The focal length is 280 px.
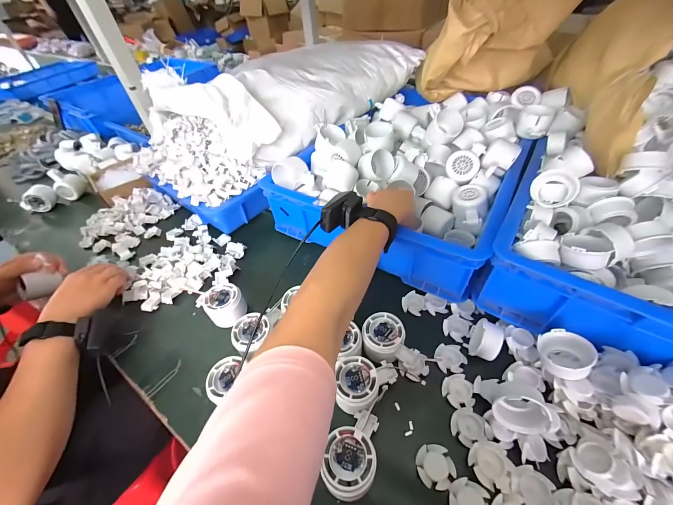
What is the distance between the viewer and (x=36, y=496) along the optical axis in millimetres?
316

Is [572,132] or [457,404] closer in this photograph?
[457,404]

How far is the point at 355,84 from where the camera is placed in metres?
0.655

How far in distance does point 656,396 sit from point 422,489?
0.253 m

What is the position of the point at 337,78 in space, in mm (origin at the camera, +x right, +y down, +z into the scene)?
(3, -398, 646)

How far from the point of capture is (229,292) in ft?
1.505

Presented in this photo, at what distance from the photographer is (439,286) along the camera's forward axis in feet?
1.508

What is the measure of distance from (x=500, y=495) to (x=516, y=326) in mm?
201

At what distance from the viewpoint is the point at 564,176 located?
407 mm

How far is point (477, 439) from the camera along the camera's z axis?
0.334m

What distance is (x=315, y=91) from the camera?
625 mm

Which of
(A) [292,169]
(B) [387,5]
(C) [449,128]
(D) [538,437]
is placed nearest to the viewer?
(D) [538,437]

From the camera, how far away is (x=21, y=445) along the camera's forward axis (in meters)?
0.310

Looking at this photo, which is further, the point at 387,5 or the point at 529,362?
the point at 387,5

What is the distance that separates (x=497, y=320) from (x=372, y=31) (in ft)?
5.025

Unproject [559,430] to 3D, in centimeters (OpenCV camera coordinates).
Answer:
(24.8, 19.7, 31.4)

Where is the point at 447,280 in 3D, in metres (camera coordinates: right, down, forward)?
(0.178, 0.044, 0.450)

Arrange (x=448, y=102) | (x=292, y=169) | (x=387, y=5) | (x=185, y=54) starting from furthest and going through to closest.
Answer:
(x=185, y=54) > (x=387, y=5) > (x=448, y=102) > (x=292, y=169)

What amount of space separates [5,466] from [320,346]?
14.83 inches

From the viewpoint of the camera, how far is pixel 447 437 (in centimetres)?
33.9

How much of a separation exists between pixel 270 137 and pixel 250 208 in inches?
6.27

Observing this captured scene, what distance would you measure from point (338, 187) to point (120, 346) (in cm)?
45.0

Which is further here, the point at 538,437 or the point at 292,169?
the point at 292,169
